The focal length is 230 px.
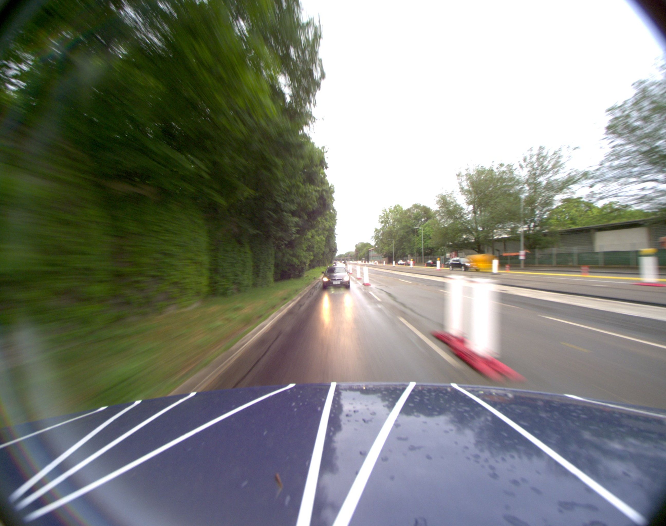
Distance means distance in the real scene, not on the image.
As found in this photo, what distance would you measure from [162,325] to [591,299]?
47.4 ft

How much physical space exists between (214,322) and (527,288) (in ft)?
47.3

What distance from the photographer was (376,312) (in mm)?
8298

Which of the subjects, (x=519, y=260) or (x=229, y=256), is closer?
(x=229, y=256)

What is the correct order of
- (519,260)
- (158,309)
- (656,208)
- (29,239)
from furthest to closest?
(519,260) → (656,208) → (158,309) → (29,239)

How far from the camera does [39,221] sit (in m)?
3.77

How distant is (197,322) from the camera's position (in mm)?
6228

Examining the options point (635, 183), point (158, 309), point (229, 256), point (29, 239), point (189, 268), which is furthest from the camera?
point (635, 183)

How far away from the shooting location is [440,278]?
68.7 feet

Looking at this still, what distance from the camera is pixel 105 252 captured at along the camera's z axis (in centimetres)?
620

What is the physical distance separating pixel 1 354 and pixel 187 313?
469 cm

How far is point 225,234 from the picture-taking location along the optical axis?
39.1 ft

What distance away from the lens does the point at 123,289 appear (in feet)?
21.1

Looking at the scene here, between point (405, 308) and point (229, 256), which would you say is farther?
point (229, 256)

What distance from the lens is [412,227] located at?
78.7 m

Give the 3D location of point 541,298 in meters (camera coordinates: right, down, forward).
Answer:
(8.78, 1.37, 9.92)

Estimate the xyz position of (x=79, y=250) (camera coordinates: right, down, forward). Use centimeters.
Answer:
(-492, -30, 451)

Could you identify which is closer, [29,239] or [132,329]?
[29,239]

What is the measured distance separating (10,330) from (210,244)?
816 cm

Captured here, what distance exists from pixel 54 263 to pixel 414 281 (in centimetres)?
1959

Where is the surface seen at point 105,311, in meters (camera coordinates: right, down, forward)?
(-5.69, 1.14, 5.80)

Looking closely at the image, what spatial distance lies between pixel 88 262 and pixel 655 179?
117ft

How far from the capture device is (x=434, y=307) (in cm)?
889
